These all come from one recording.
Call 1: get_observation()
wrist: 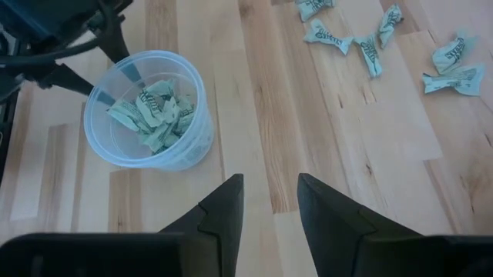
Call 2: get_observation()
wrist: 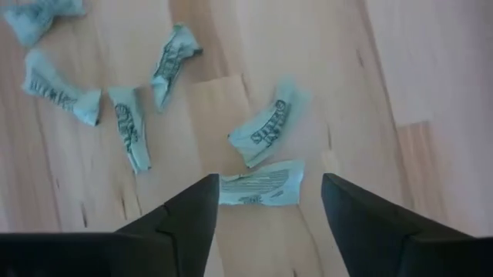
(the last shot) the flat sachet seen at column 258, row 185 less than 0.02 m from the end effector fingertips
Nope.
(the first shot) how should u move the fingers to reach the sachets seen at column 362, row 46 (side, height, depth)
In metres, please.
Right: 0.122 m; up: 0.056 m; forward: 0.209 m.
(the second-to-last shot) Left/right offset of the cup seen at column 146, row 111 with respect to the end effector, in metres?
Left: 0.104 m.
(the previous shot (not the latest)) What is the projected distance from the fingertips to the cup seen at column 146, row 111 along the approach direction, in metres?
0.131 m.
